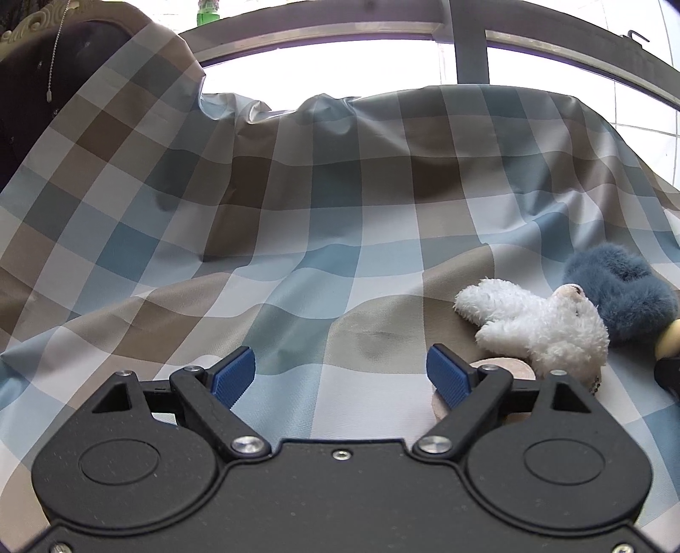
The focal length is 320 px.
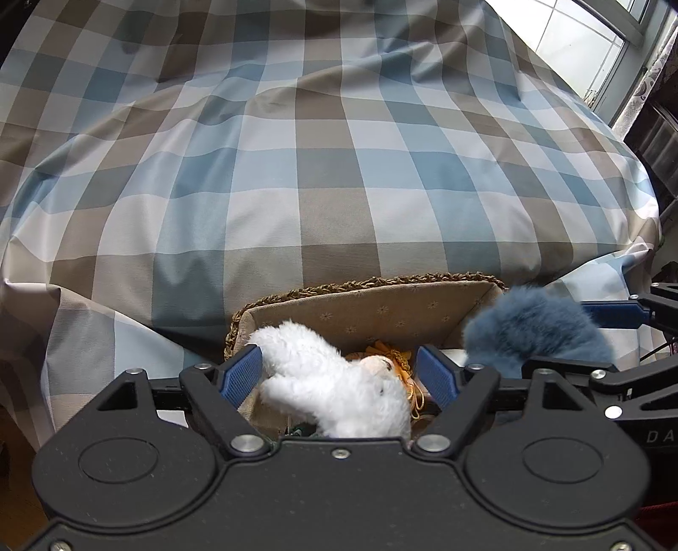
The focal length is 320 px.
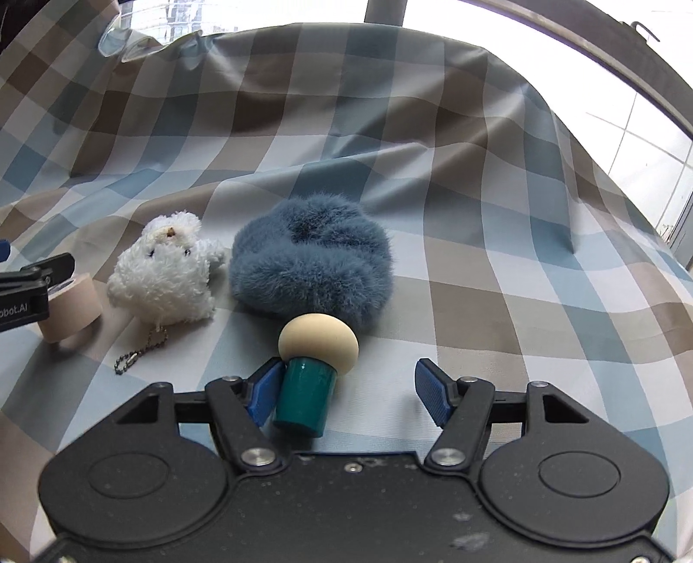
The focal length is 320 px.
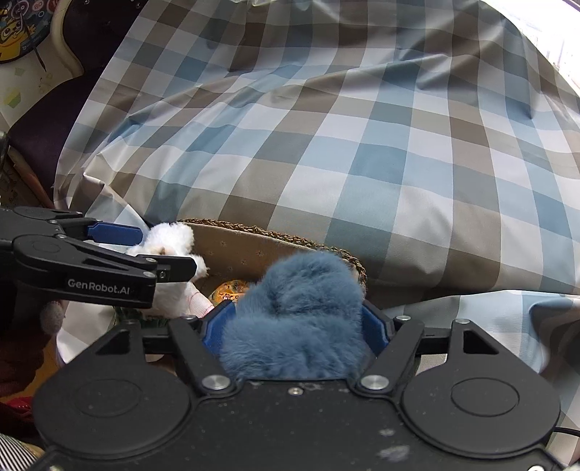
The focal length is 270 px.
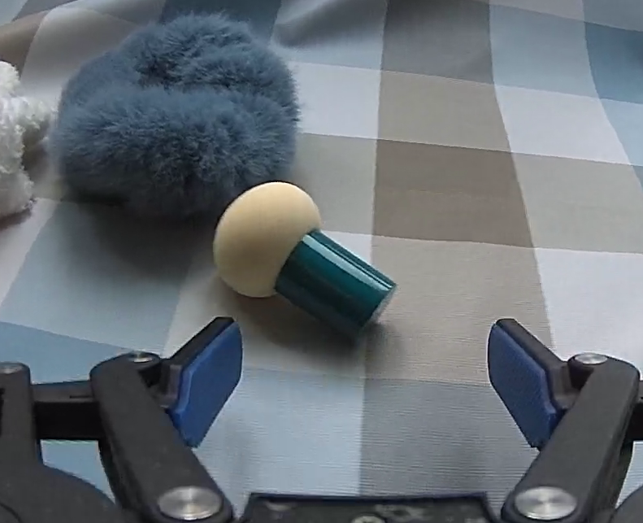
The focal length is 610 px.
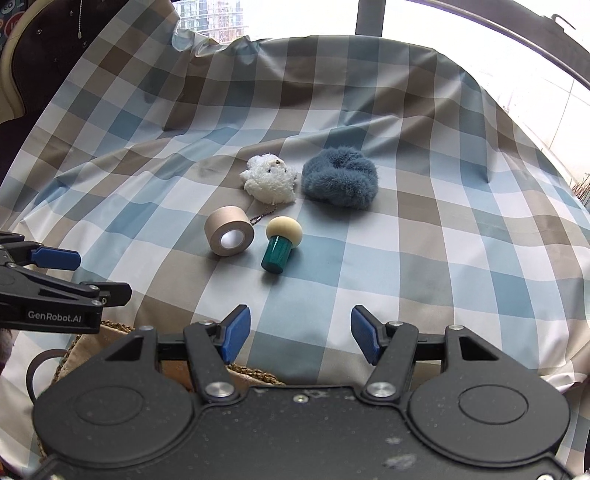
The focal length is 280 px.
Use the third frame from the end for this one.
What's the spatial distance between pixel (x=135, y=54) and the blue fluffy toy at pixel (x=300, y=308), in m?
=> 0.696 m.
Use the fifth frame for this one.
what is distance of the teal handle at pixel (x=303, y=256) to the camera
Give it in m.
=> 0.175 m.
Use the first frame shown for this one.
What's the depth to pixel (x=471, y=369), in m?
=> 0.099 m.
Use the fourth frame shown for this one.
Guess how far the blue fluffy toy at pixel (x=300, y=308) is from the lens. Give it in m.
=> 0.122 m.
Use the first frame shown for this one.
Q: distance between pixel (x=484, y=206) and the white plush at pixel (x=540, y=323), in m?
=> 0.224 m.
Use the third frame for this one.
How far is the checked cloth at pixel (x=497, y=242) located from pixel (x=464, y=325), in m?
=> 0.130 m.
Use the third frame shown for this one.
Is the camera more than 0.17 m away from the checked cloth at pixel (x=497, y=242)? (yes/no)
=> Yes.
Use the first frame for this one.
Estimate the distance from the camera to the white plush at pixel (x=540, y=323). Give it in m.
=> 0.144 m.
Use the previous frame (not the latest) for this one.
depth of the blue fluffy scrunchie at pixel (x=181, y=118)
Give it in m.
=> 0.193 m.
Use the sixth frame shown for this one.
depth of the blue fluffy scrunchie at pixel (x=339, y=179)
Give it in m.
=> 0.309 m.
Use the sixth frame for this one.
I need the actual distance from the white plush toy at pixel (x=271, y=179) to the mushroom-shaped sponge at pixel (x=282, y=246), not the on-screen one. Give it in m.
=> 0.096 m.
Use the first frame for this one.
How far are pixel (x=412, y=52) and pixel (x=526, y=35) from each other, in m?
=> 0.265 m.
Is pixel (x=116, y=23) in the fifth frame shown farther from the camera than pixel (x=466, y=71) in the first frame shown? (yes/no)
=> No.
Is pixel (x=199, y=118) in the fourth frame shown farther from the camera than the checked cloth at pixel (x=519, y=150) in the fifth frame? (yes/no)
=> Yes.
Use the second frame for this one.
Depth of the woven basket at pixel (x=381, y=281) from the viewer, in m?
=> 0.240 m.
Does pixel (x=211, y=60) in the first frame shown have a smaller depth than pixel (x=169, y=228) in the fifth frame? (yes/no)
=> No.
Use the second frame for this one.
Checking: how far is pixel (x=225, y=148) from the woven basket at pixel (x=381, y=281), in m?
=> 0.213 m.
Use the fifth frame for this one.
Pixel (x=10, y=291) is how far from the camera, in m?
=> 0.192 m.
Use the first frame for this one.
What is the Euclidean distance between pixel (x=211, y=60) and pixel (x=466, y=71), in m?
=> 0.579 m.
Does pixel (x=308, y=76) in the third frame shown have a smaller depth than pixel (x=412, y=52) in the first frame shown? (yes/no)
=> Yes.
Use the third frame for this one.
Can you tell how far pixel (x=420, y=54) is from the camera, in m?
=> 0.322 m.
